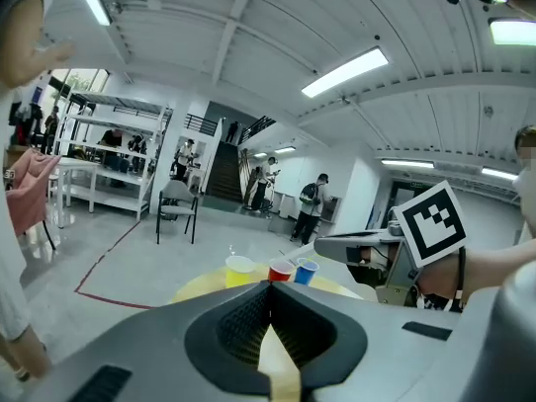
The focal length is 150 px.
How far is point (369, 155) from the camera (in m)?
3.447
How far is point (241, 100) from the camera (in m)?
2.699
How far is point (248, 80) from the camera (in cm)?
232.4
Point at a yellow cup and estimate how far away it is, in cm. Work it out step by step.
Location: (239, 270)
Edge pixels: (226, 272), (252, 272)
Span in pixels = 252 - 226 = 26 px
Physical span ≈ 6.2 cm
Depth = focal length × physical span / span in pixels = 150 × 6.2 / 26 = 35.8 cm
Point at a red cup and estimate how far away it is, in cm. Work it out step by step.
Location: (281, 270)
Edge pixels: (269, 271), (294, 271)
Span in pixels = 294 - 269 = 25 px
Physical span ≈ 6.9 cm
Depth = focal length × physical span / span in pixels = 150 × 6.9 / 25 = 41.4 cm
